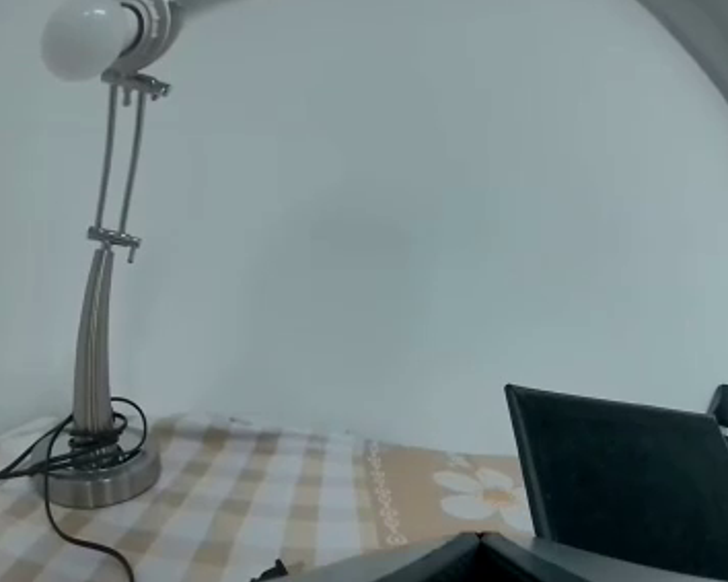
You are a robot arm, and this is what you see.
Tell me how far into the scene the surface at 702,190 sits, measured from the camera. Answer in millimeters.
Somewhere near 662 millimeters.
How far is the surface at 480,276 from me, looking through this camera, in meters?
Close to 0.540 meters.
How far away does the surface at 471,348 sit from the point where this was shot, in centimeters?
52.5 centimeters or so.
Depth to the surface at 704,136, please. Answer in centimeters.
Looks like 70.0 centimeters.
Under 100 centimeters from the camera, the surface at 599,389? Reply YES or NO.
YES
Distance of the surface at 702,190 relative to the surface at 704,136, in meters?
roughly 0.269 meters
